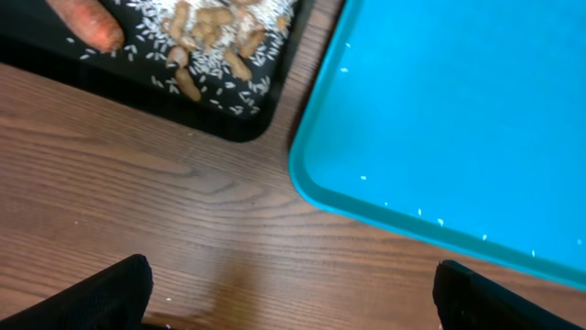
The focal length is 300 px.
To center the black tray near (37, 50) on the gripper's axis, what sideways and vertical motion is required? -> Left: 20.0 cm and up: 5.1 cm
Estimate how far from the lens the black tray is. -> 23.1 cm
